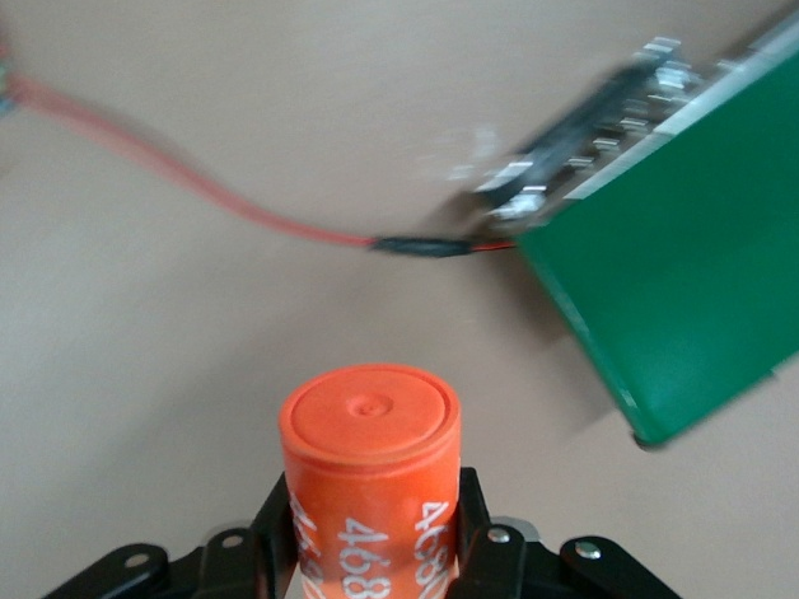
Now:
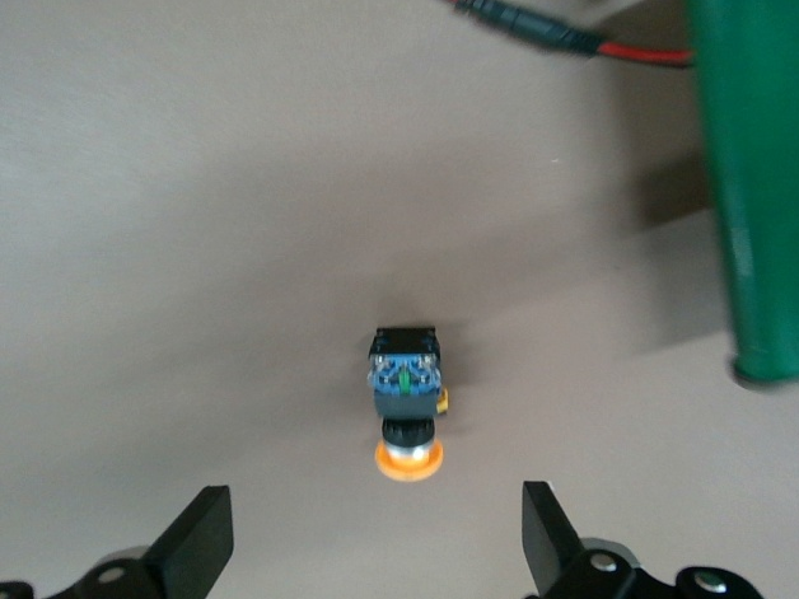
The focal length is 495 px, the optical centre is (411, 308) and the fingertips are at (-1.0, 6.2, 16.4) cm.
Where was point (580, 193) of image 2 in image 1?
[493, 335]
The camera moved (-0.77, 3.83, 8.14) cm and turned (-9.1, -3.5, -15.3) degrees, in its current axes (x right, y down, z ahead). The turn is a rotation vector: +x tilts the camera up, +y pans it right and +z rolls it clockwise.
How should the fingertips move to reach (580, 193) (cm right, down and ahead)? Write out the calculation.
Same point in image 1: (493, 335)
Lens distortion: small
Without the rotation = (493, 335) rotated by (9.1, 3.5, 15.3) degrees = (524, 282)
Disparity in y = 282 − 193 = 89 px
Pixels from centre = 282 − 308 = -26 px
Depth = (focal length × move down − pixels from centre × move ahead) / disparity = (495 × 3.83 − (-26) × 8.14) / 89 = (1895.85 − (-211.64)) / 89 = 2107.49 / 89 = 23.7 cm
Right of the camera = (x − centre x) × depth / focal length = (580 − 411) × 23.7 / 495 = 8.1 cm
Down from the camera = (y − centre y) × depth / focal length = (193 − 308) × 23.7 / 495 = -5.5 cm
Offset = (right, down, depth) − fingertips = (8.1, -5.5, 23.7) − (-1.0, 6.2, 16.4) = (9.1, -11.7, 7.3) cm
If I closed now, would that point be between the fingertips? no
